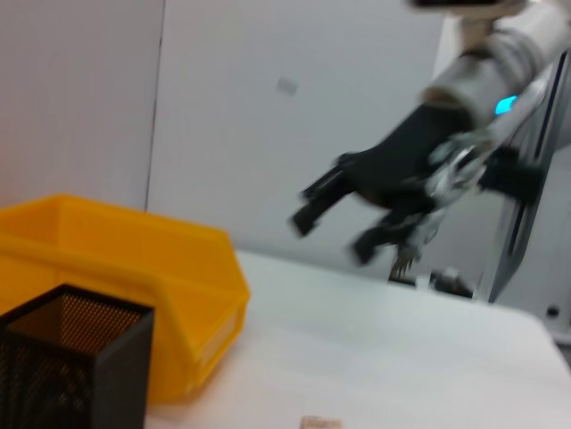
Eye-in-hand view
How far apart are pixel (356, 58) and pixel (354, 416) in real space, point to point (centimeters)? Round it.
About 51 centimeters.
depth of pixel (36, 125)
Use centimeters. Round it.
About 56 centimeters.
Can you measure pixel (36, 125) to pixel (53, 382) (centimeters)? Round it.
About 33 centimeters.
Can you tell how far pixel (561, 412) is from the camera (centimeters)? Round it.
About 53 centimeters.
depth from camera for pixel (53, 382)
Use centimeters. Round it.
About 31 centimeters.
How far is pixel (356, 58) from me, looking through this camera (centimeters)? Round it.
About 78 centimeters.
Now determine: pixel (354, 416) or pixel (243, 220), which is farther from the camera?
Pixel (243, 220).
